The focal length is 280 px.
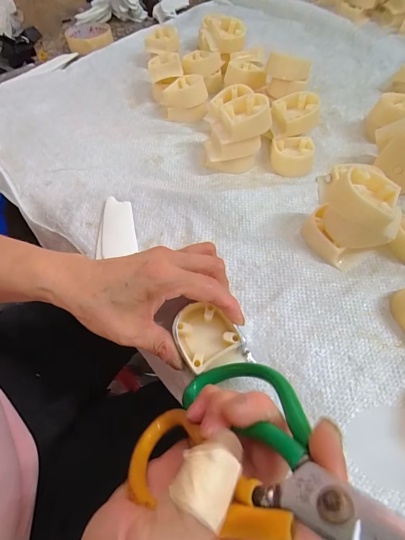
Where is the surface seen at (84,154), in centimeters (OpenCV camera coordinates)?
(-14.7, -14.4, 35.4)

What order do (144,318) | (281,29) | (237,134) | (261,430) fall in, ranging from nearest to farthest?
(261,430), (144,318), (237,134), (281,29)

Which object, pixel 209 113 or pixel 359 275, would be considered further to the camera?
pixel 209 113

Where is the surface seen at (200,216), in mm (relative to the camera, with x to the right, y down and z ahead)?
(-2, -57, 300)

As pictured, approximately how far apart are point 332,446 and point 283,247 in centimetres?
18.6

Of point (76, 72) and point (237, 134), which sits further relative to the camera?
point (76, 72)

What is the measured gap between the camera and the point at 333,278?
0.829 feet

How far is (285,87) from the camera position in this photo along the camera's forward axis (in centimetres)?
37.4

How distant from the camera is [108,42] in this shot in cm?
52.4

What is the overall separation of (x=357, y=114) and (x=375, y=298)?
290 mm

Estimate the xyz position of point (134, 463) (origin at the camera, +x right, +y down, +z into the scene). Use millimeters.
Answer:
(-40, 112, 164)

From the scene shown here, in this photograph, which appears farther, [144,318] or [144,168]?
[144,168]

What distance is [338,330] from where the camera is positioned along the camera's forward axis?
227 mm

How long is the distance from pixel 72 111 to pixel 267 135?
0.288m

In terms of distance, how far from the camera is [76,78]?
1.586 ft

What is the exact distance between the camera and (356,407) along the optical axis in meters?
0.198

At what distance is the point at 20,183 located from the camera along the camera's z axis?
343 mm

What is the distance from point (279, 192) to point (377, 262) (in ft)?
0.390

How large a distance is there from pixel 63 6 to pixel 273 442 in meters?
0.970

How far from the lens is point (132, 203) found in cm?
31.4

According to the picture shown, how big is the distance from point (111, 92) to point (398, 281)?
1.549 feet

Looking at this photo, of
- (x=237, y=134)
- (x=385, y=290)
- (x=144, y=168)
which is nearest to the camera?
(x=385, y=290)

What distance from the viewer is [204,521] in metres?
0.103
